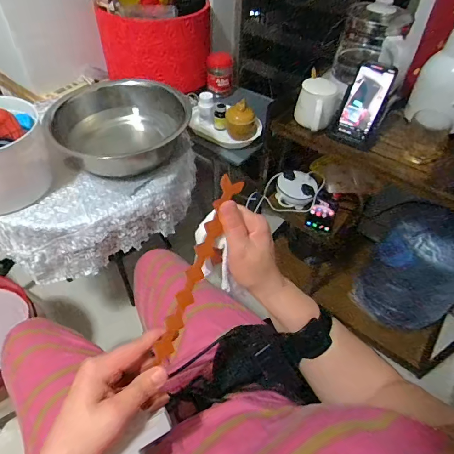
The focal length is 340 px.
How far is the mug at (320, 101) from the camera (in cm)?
83.7
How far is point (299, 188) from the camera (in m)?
1.068
